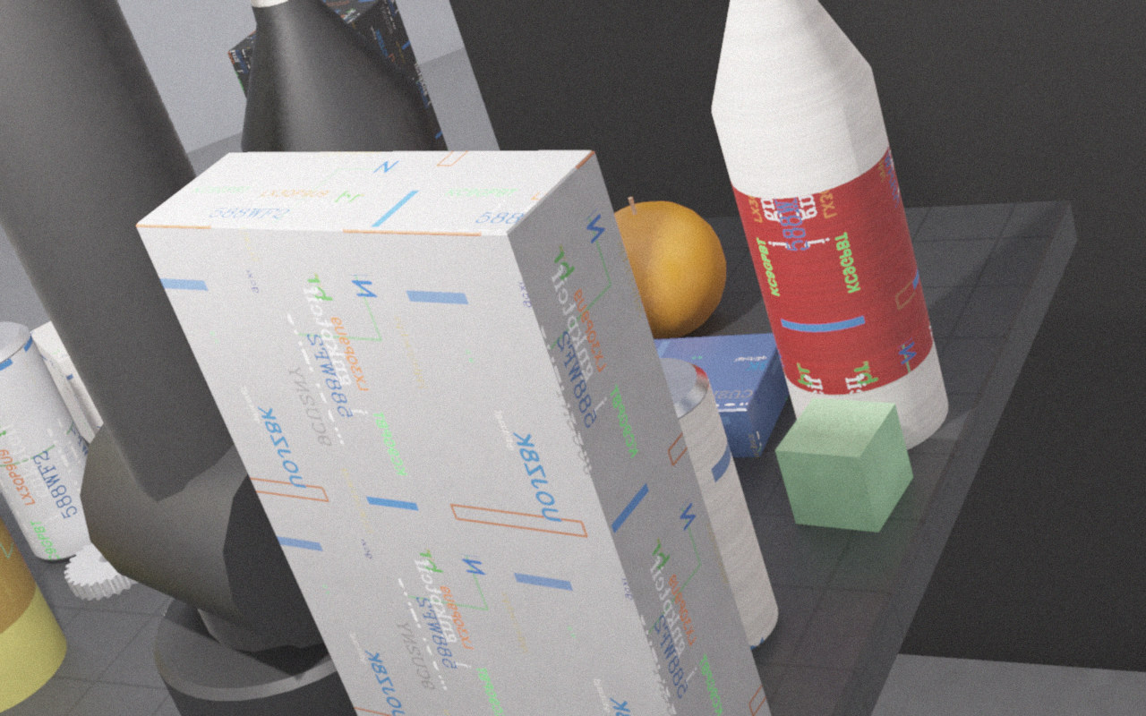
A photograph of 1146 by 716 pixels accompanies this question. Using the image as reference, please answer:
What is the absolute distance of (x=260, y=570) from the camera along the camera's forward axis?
842 millimetres

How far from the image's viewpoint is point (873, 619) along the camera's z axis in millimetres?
844

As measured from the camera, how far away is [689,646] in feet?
2.39

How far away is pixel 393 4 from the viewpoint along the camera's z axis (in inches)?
47.21

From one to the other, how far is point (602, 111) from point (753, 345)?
66.6cm

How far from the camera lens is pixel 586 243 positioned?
0.66 meters

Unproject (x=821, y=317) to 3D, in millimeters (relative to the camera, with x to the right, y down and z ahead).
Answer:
(118, -19, 909)

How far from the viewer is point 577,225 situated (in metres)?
0.65

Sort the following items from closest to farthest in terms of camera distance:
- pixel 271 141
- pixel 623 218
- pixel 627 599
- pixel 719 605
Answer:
1. pixel 627 599
2. pixel 719 605
3. pixel 271 141
4. pixel 623 218

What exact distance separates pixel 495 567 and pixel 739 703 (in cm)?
11.7

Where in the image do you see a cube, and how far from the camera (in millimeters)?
[845,464], 882 millimeters

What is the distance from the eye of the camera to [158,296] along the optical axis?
806mm

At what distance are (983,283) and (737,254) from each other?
171mm

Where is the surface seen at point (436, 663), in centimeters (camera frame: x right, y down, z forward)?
(-5.6, 12.6, 78.8)

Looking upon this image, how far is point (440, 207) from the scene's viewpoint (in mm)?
655

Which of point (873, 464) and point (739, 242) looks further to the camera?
point (739, 242)

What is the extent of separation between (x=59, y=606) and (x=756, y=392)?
40.1cm

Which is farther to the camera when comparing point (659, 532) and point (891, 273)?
point (891, 273)
